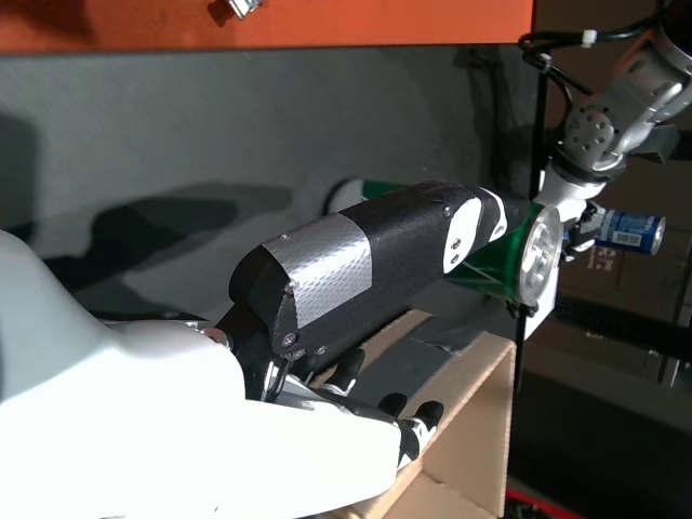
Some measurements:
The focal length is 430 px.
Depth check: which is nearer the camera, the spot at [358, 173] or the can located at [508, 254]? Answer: the can located at [508, 254]
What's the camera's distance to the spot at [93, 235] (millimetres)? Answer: 175 millimeters
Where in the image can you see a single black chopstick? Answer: not in this picture
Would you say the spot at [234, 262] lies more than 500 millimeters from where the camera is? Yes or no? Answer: no
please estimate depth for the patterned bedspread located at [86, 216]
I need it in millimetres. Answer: not in this picture
